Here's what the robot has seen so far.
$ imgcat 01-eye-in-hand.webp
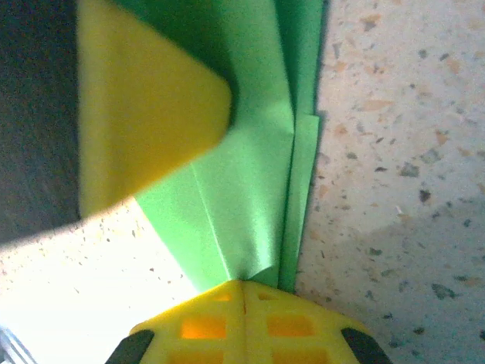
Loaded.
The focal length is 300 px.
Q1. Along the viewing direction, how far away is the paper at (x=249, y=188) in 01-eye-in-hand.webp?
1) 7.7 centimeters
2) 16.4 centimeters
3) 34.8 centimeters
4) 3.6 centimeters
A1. 1

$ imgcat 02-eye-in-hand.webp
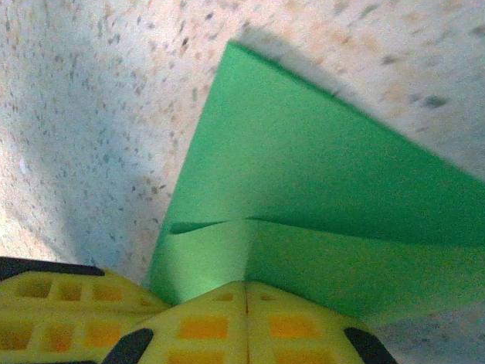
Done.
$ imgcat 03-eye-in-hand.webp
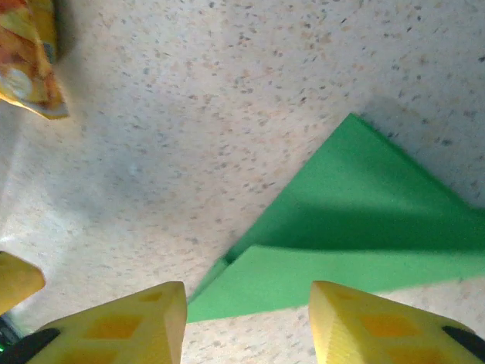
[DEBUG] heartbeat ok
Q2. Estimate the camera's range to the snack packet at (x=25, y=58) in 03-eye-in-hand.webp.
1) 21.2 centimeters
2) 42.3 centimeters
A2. 1

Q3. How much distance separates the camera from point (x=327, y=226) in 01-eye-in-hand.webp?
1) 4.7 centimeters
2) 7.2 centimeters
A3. 2

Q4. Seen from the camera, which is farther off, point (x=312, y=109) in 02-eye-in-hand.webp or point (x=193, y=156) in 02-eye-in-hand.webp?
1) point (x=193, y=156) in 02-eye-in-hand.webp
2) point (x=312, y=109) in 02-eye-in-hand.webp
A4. 1

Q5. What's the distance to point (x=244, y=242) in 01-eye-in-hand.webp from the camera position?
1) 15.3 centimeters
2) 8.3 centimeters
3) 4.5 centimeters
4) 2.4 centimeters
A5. 2

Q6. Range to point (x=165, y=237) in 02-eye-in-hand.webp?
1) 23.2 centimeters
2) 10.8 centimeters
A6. 2

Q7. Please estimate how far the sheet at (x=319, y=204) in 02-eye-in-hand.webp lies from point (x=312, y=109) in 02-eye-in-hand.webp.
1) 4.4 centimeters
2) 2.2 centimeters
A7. 2

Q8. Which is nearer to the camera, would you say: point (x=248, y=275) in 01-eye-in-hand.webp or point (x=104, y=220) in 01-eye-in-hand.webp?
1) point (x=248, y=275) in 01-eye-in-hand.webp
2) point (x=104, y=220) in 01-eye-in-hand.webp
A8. 1

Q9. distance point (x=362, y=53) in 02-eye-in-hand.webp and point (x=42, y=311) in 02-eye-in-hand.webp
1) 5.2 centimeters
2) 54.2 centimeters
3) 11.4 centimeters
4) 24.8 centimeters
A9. 3

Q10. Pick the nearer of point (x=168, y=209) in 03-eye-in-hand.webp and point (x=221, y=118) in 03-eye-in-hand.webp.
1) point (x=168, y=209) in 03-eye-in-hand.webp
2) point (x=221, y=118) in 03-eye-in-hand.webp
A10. 2

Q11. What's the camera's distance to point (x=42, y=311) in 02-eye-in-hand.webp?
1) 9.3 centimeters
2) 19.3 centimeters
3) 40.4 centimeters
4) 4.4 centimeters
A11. 1

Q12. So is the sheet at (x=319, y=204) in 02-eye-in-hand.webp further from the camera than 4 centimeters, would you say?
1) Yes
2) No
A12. 1

